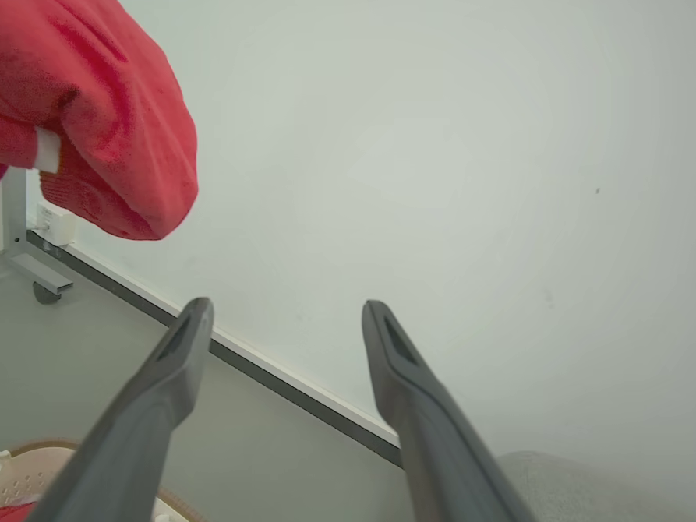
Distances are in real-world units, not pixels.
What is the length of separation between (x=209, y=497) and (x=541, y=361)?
0.57 metres

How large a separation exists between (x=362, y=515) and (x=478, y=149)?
62.2cm

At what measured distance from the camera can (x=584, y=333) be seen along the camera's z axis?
61.0 centimetres

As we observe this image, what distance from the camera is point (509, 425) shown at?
680 millimetres

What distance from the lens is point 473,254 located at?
2.067 feet

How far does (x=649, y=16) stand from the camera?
1.647ft

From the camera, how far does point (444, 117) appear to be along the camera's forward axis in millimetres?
597

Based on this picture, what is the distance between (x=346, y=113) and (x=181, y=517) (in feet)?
2.01

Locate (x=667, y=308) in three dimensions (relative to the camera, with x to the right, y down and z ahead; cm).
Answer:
(43.9, 6.7, 57.0)

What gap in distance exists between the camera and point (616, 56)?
20.55 inches

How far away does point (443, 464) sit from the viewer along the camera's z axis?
0.211 ft

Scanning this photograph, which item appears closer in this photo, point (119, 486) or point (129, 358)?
point (119, 486)

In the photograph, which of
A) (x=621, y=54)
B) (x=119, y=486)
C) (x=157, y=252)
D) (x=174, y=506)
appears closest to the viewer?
(x=119, y=486)

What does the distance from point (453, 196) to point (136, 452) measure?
0.61 metres

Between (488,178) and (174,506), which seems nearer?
(174,506)

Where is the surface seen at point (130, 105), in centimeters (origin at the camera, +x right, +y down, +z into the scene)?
(-8.3, -6.0, 13.8)

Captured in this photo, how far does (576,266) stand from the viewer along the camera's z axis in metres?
0.59

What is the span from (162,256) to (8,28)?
797 mm

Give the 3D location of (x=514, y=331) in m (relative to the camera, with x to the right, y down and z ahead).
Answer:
(0.261, 0.114, 0.640)

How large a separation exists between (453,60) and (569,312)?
15.97 inches

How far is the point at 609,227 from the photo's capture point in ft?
1.87

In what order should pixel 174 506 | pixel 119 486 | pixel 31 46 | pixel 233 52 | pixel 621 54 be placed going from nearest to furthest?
1. pixel 119 486
2. pixel 31 46
3. pixel 174 506
4. pixel 621 54
5. pixel 233 52

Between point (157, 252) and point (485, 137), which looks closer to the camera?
point (485, 137)
